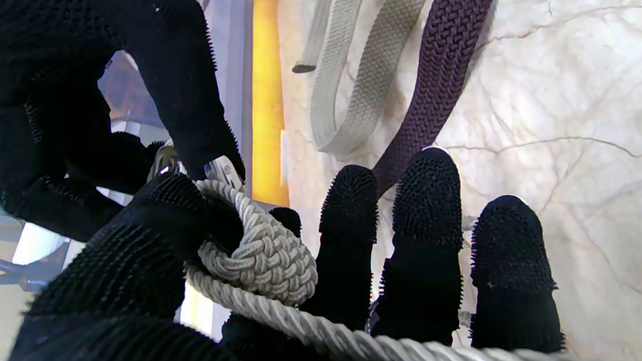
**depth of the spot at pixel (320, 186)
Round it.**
46cm

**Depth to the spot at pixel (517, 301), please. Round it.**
9cm

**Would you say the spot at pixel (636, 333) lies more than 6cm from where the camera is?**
Yes

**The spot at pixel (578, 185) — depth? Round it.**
16cm

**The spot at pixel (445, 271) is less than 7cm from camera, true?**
No

